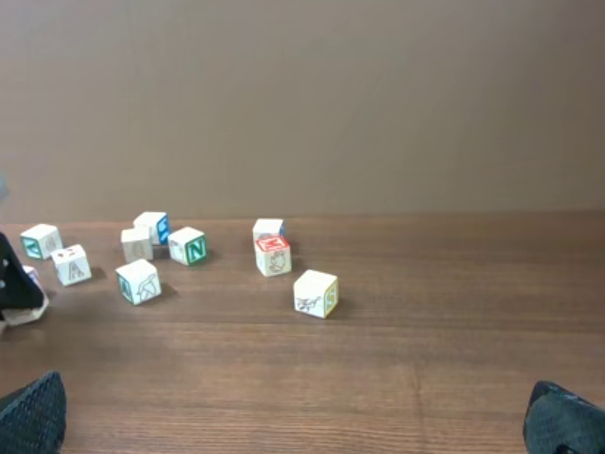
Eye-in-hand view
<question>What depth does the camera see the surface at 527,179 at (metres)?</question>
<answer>0.612 metres</answer>
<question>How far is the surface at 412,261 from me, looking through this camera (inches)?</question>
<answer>20.5 inches</answer>
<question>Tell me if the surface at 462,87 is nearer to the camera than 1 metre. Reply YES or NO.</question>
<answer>YES</answer>
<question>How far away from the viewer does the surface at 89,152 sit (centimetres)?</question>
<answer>61.4 centimetres</answer>
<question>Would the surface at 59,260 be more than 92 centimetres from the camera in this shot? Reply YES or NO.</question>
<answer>NO</answer>
